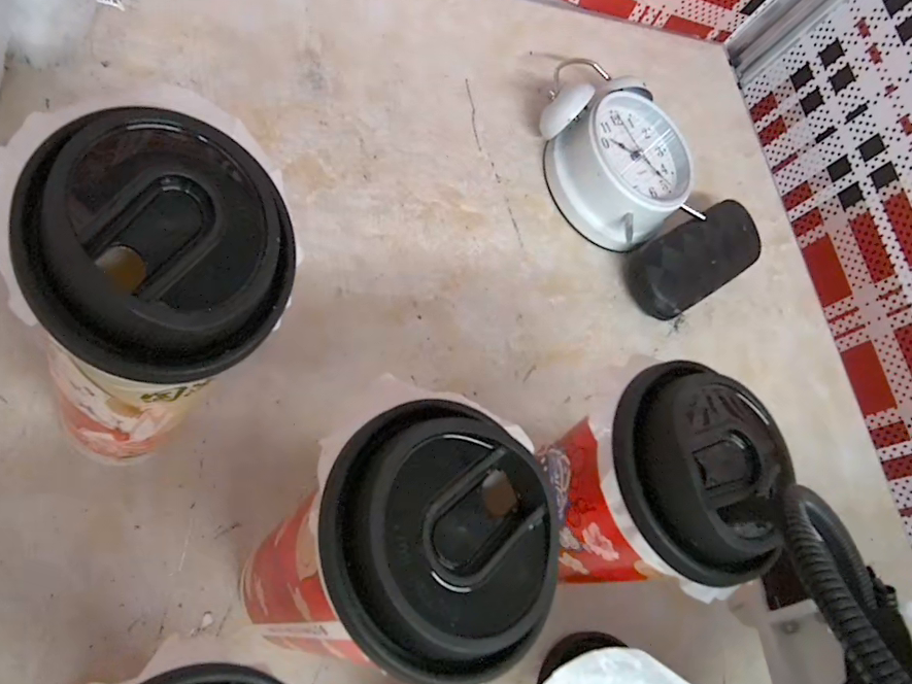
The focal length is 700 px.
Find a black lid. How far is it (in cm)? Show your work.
Position in the image: (150, 225)
Edges: (14, 199), (289, 291)
Span in pixels = √((289 − 14)² + (291 − 199)²) = 290 px
True span ≈ 8.7 cm
Distance = focal length × true span / span in pixels = 700 × 8.7 / 290 = 21.0 cm
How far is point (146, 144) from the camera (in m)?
0.217
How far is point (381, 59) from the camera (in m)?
0.546
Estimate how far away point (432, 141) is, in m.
0.538
